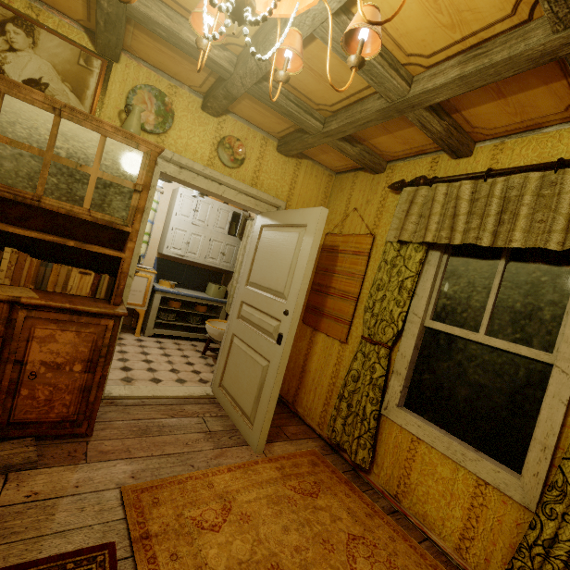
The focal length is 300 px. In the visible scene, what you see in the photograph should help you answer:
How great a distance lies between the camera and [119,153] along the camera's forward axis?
6.86 feet

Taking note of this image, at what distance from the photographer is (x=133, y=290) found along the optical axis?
450cm

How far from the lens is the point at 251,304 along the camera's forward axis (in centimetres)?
301

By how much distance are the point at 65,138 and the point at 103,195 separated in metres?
0.39

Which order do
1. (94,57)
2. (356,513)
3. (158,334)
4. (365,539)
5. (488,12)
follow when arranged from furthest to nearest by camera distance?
1. (158,334)
2. (94,57)
3. (356,513)
4. (365,539)
5. (488,12)

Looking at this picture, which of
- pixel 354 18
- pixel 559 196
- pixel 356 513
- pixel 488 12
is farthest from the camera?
pixel 356 513

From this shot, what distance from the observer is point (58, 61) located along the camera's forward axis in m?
2.17

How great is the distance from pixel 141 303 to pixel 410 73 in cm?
437

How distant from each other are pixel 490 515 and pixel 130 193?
3188 mm

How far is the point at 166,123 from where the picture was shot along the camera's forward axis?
8.50ft

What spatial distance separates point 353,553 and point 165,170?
3140mm

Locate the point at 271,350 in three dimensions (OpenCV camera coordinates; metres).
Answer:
(-0.12, 0.56, 2.55)

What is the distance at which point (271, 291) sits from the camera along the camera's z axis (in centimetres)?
276

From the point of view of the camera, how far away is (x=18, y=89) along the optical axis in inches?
69.2

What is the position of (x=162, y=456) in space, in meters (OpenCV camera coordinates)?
(-0.90, 1.26, 2.16)

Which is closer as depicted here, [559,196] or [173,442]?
[559,196]

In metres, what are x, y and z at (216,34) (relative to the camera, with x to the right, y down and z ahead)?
(-0.21, -0.77, 0.91)

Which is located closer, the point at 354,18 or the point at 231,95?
the point at 354,18

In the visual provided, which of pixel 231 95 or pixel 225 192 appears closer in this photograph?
pixel 231 95

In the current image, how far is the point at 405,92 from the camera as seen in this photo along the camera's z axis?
187 cm

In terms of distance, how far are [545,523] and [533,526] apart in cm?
7

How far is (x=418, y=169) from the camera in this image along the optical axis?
2743mm

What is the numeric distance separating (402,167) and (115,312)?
2.82 meters
